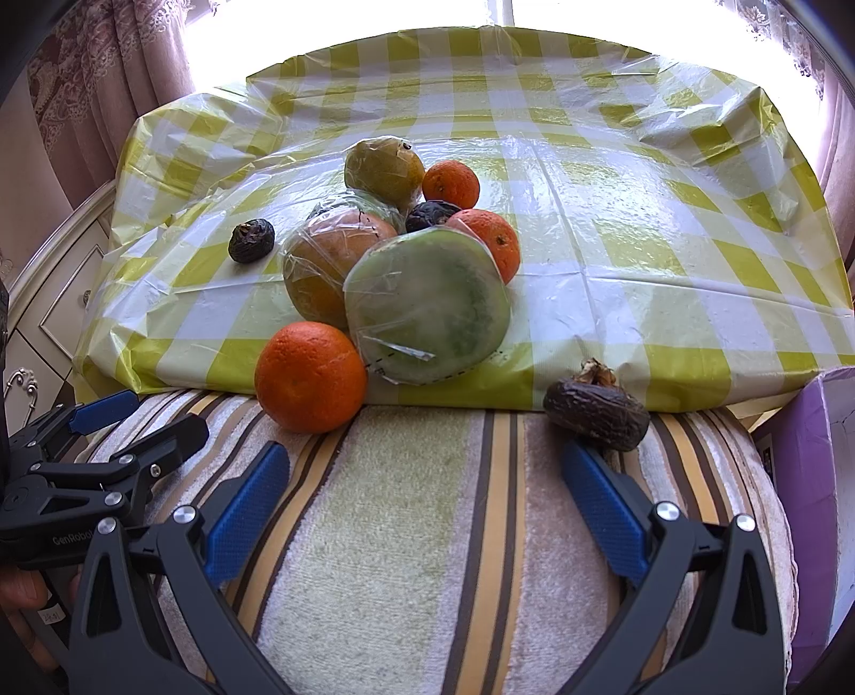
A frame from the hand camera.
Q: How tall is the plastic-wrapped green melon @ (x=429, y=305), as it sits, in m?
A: 0.05 meters
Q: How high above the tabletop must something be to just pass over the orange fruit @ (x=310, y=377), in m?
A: 0.04 meters
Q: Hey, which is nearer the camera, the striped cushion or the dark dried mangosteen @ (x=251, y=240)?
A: the striped cushion
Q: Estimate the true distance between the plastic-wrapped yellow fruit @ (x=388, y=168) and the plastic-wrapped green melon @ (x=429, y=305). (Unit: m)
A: 0.12 meters
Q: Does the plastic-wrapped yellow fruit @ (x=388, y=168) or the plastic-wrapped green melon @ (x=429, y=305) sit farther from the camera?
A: the plastic-wrapped yellow fruit
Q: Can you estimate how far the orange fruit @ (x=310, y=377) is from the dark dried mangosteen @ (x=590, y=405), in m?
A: 0.10 meters
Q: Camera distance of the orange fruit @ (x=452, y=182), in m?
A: 0.19 meters
